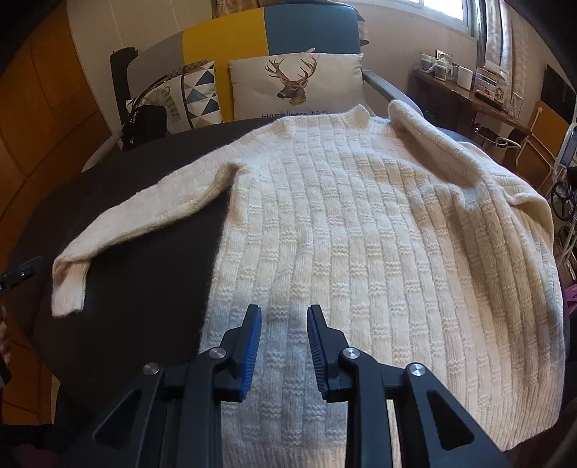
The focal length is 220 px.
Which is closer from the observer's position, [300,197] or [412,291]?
[412,291]

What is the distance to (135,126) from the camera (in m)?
0.629

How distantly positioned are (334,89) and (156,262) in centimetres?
75.6

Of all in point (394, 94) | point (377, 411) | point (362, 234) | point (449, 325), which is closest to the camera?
point (377, 411)

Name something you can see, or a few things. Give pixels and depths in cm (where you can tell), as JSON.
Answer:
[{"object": "round black table", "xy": [144, 252], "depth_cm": 23.9}, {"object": "cluttered wooden desk", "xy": [469, 97]}, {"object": "deer cushion", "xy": [296, 85], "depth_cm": 60.8}, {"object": "triangle-patterned cushion", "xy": [200, 94], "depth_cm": 63.0}, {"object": "black handbag", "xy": [144, 126], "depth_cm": 61.8}, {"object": "cream knitted sweater", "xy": [361, 234], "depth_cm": 20.8}]

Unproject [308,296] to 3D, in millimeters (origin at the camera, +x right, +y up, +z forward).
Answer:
(18, -39, 181)

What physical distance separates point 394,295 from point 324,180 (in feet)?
0.509

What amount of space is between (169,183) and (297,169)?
0.644ft

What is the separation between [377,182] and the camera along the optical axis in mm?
248

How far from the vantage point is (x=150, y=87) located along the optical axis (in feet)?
2.042

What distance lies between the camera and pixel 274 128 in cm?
34.2

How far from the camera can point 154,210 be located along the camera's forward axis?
0.881ft

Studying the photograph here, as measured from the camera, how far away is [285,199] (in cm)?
24.6

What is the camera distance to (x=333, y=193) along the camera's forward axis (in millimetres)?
243

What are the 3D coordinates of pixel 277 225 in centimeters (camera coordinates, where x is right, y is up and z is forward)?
(-0.9, 2.4, 22.8)

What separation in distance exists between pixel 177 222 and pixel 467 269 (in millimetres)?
338

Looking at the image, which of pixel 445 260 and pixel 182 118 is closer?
pixel 445 260

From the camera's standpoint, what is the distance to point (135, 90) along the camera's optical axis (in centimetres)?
65.0
